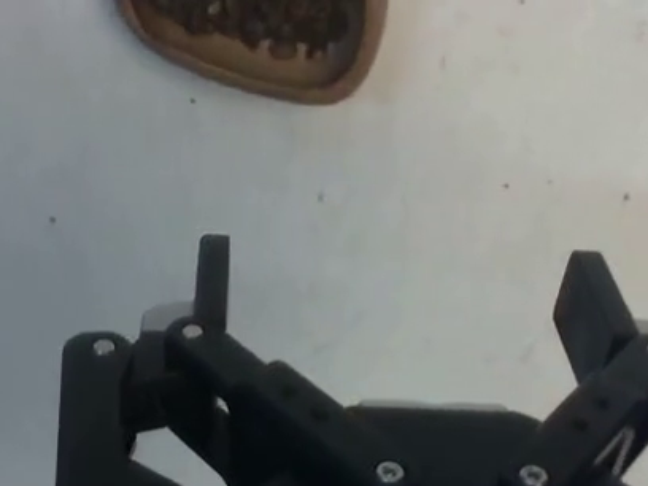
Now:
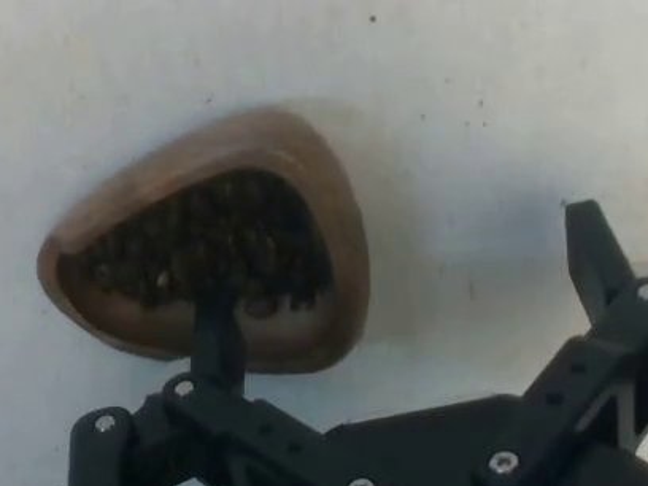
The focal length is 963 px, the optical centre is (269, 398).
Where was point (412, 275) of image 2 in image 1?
[405, 42]
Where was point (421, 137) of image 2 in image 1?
out of view
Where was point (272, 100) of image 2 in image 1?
out of view
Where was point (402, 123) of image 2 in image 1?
out of view
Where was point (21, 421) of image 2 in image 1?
[37, 135]
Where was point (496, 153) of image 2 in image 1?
out of view
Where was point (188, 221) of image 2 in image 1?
out of view
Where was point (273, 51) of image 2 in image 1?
out of view
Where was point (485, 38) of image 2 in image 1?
out of view
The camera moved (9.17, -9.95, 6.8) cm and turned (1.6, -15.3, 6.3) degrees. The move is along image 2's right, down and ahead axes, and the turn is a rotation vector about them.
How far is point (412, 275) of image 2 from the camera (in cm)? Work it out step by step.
Same point in image 1: (405, 42)
Lens distortion: small
Corrected for the turn = (405, 42) rotated by (-1.6, 15.3, -6.3) degrees = (638, 20)
Shift in y = 20 - 275 = -255 px
Pixels from centre = 20 - 398 = -378 px
Depth = (focal length * move down - pixels from centre * move ahead) / shift = (963 * (-9.95) - (-378) * 6.8) / (-255) = (-9581.85 - (-2570.4)) / (-255) = -7011.45 / (-255) = 27.5 cm
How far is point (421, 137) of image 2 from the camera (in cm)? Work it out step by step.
Same point in image 1: out of view, so can't triangulate
Depth by eye ~ 25.3 cm
